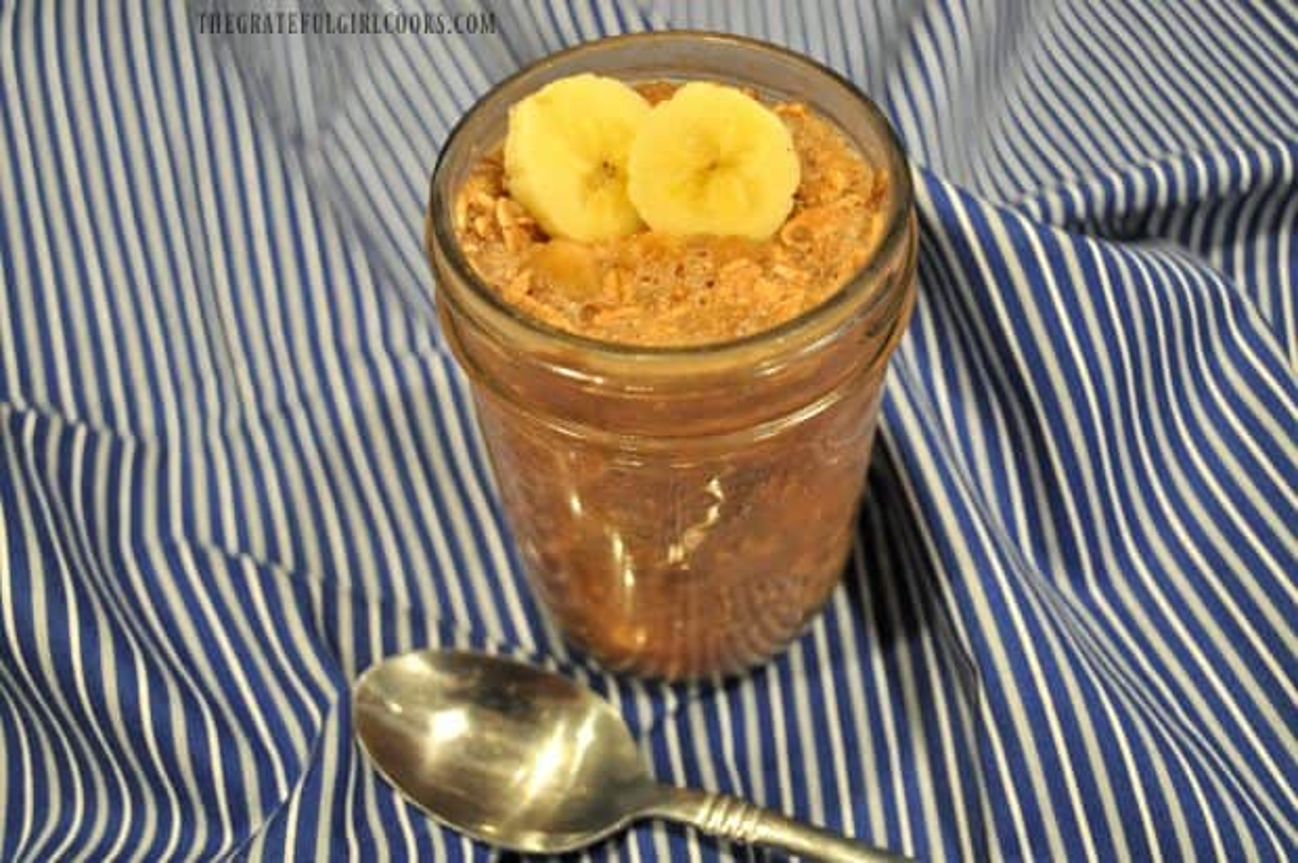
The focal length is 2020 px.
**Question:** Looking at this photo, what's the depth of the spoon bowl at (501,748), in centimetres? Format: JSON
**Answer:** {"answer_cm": 40.9}

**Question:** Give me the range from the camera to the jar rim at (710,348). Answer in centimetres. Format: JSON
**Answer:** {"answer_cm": 33.0}

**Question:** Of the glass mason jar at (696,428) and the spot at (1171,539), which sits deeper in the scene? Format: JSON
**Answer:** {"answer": "spot at (1171,539)"}

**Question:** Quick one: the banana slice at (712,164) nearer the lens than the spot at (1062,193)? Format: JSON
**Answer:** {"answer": true}

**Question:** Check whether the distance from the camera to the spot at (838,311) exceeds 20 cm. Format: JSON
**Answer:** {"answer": true}

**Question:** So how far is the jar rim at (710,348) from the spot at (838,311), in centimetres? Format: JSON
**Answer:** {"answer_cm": 2.3}

